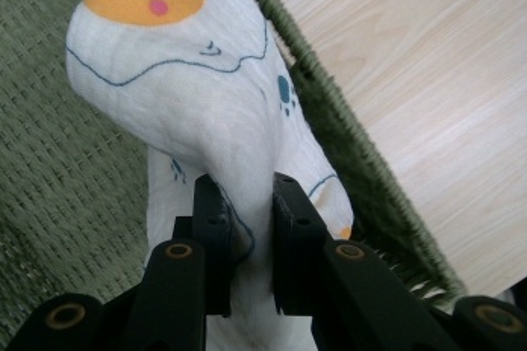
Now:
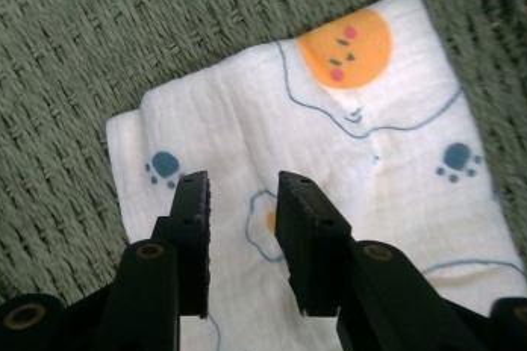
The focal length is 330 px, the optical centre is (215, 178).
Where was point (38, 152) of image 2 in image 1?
[20, 149]
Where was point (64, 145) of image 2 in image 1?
[34, 144]
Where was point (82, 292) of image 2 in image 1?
[56, 225]
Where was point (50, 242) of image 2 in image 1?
[34, 199]
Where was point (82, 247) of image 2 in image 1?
[52, 199]
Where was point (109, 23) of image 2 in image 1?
[48, 75]
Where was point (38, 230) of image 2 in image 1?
[26, 193]
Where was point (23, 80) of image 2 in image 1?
[6, 112]
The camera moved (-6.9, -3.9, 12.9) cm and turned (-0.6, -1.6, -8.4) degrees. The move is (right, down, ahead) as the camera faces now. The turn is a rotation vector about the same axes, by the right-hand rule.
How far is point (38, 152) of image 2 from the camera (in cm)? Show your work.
Match in image 1: (20, 149)
Lens distortion: small
Without the rotation = (20, 149) rotated by (0.6, 1.6, 8.4) degrees = (38, 119)
Shift in y = 119 - 152 = -33 px
Pixels from centre = 119 - 178 = -59 px
Depth = (focal length * move down - pixels from centre * move ahead) / shift = (330 * (-3.9) - (-59) * 12.9) / (-33) = (-1287 - (-761.1)) / (-33) = -525.9 / (-33) = 15.9 cm
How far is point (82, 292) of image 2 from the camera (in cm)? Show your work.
Match in image 1: (56, 225)
Lens distortion: small
Without the rotation = (56, 225) rotated by (0.6, 1.6, 8.4) degrees = (63, 198)
Shift in y = 198 - 292 = -94 px
Pixels from centre = 198 - 178 = 20 px
Depth = (focal length * move down - pixels from centre * move ahead) / shift = (330 * (-3.9) - 20 * 12.9) / (-94) = (-1287 - 258) / (-94) = -1545 / (-94) = 16.4 cm
